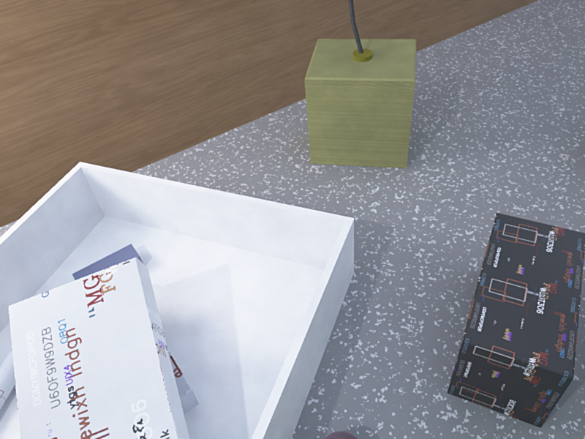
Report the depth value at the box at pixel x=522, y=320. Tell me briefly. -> The distance between the lens and the box at pixel x=522, y=320 is 0.340 meters.
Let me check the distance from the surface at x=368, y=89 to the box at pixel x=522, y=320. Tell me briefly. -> The surface at x=368, y=89 and the box at pixel x=522, y=320 are 0.284 meters apart.
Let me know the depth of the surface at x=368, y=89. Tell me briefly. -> From the lens, the surface at x=368, y=89 is about 0.518 meters away.
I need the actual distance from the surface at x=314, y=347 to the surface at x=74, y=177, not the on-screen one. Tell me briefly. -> The straight-line distance between the surface at x=314, y=347 and the surface at x=74, y=177 is 0.309 meters.
